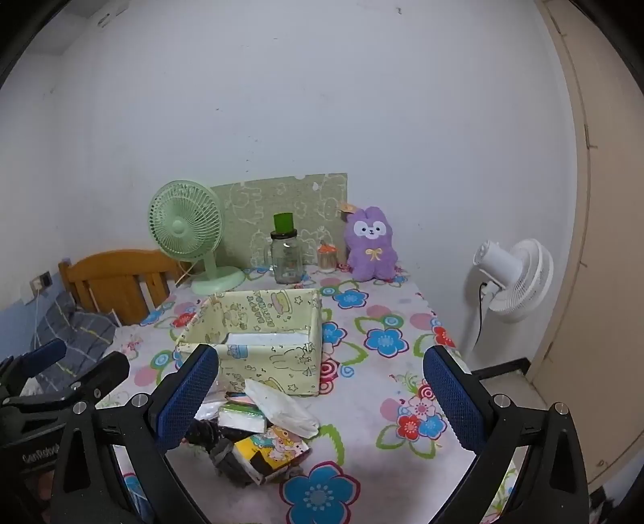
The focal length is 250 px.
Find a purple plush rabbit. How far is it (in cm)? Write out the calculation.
Pixel: (367, 233)
Edge pixels: (348, 247), (391, 241)
Size in the image = sqrt((391 - 348)**2 + (247 - 241)**2) = 43 px
Physical size ~ 12.3 cm
Distance from the camera = focal length * physical size / size in the image = 250 * 12.3 / 43 = 71.5 cm
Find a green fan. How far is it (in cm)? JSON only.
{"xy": [184, 213], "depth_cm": 51.9}
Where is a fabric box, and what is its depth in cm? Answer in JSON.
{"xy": [289, 368], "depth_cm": 29.8}
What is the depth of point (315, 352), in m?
0.29
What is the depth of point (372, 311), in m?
0.55
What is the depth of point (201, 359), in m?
0.09
